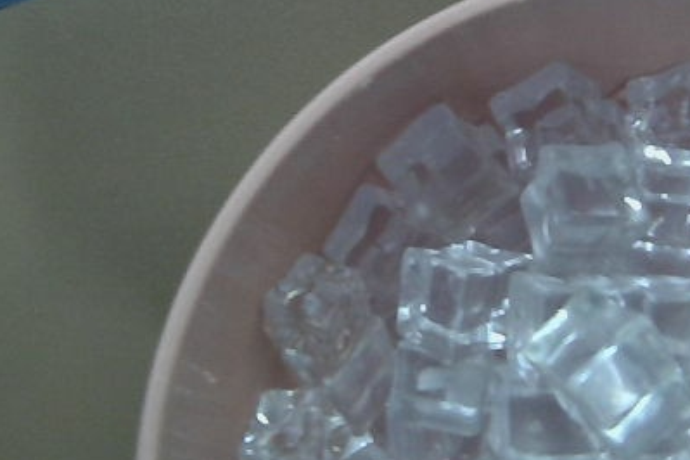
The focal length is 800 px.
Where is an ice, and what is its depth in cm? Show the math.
Pixel: (675, 108)
Opposite edges: (675, 66), (675, 146)
Span in pixels = 146 - 66 = 80 px
Actual span ~ 1.9 cm
Depth = focal length * actual span / span in pixels = 800 * 1.9 / 80 = 19.0 cm
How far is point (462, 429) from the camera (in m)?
0.188
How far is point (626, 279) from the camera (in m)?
0.184
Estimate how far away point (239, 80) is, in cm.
23.9
